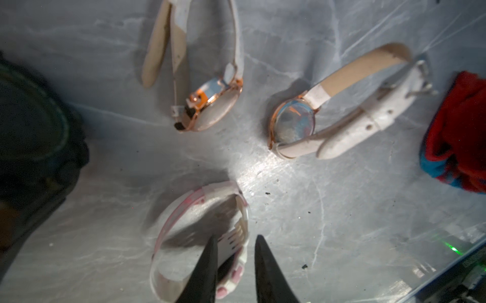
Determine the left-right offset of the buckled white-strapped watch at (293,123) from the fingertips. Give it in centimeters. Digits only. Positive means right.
3.3
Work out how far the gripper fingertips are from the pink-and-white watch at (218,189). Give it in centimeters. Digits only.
3.1
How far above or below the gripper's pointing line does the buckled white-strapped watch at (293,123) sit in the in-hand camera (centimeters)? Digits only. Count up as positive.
5.5
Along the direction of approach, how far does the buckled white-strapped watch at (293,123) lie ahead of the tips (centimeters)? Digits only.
3.5
